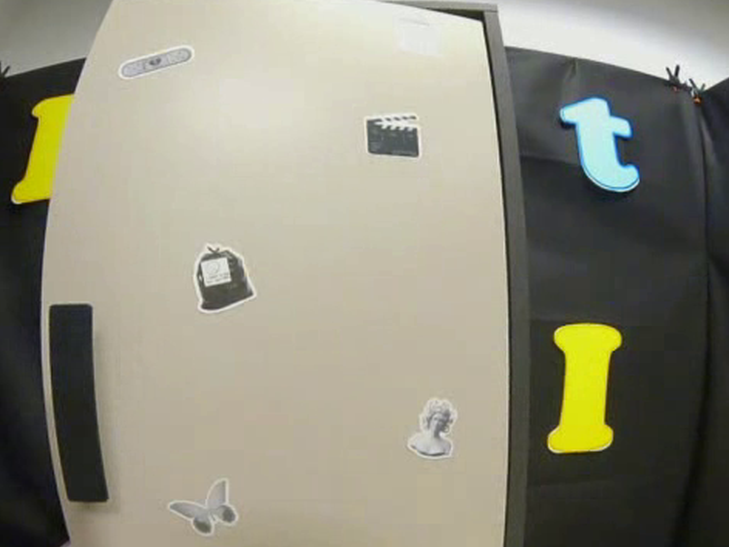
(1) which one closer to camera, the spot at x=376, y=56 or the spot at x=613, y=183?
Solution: When the spot at x=376, y=56 and the spot at x=613, y=183 are compared by distance to the camera, the closer is the spot at x=376, y=56.
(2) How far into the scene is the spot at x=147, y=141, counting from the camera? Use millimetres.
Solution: The photo places the spot at x=147, y=141 at a depth of 299 millimeters.
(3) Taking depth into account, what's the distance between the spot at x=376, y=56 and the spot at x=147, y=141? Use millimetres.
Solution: A string stretched from the spot at x=376, y=56 to the spot at x=147, y=141 would measure 187 millimeters.
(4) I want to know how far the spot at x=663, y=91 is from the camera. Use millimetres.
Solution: The photo places the spot at x=663, y=91 at a depth of 1015 millimeters.
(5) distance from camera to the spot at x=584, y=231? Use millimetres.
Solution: Measured from the camera, the spot at x=584, y=231 is 926 millimeters away.
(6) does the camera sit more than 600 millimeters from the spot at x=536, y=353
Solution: yes
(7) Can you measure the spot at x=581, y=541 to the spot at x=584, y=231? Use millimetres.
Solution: The spot at x=584, y=231 lies at a distance from the spot at x=581, y=541 of about 746 millimeters.
